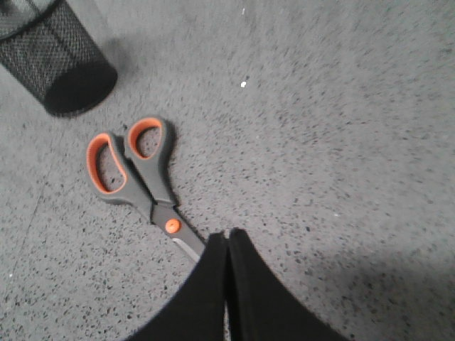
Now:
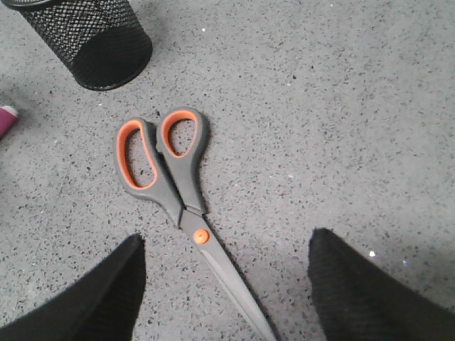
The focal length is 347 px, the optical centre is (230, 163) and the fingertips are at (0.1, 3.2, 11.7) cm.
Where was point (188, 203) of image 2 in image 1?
[158, 198]
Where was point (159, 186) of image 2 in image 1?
[129, 187]
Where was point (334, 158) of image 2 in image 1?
[291, 138]
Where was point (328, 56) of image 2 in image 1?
[275, 55]
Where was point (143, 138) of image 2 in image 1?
[111, 148]
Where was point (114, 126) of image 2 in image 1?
[84, 144]
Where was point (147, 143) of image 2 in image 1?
[115, 152]
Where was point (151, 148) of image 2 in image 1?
[120, 156]
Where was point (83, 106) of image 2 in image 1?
[55, 133]
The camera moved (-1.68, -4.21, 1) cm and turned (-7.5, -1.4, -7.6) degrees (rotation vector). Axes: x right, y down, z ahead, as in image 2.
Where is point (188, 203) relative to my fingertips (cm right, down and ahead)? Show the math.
Match in image 1: (158, 198)
Lens distortion: small
Corrected for the turn = (158, 198) rotated by (7.5, 1.4, 7.6) degrees = (166, 143)
Disparity in y = 143 - 203 = -60 px
Pixels from centre = 143 - 163 = -20 px
Depth = (focal length * move down - pixels from centre * move ahead) / disparity = (347 * (-4.21) - (-20) * 1) / (-60) = (-1460.87 - (-20)) / (-60) = -1440.87 / (-60) = 24.0 cm
Right of the camera = (x - centre x) * depth / focal length = (188 - 230) * 24.0 / 347 = -2.9 cm
Down from the camera = (y - centre y) * depth / focal length = (203 - 163) * 24.0 / 347 = 2.8 cm
From the fingertips = (right, down, depth) - fingertips = (-2.9, 2.8, 24.0) - (0.1, 3.2, 11.7) = (-3.0, -0.4, 12.3) cm
Between the fingers? no
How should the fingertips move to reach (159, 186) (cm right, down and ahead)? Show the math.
Match in image 1: (129, 187)
Lens distortion: small
Corrected for the turn = (129, 187) rotated by (7.5, 1.4, 7.6) degrees = (139, 129)
Disparity in y = 129 - 186 = -57 px
Pixels from centre = 129 - 163 = -34 px
Depth = (focal length * move down - pixels from centre * move ahead) / disparity = (347 * (-4.21) - (-34) * 1) / (-57) = (-1460.87 - (-34)) / (-57) = -1426.87 / (-57) = 25.0 cm
Right of the camera = (x - centre x) * depth / focal length = (159 - 230) * 25.0 / 347 = -5.1 cm
Down from the camera = (y - centre y) * depth / focal length = (186 - 163) * 25.0 / 347 = 1.7 cm
From the fingertips = (right, down, depth) - fingertips = (-5.1, 1.7, 25.0) - (0.1, 3.2, 11.7) = (-5.2, -1.5, 13.3) cm
Between the fingers? no
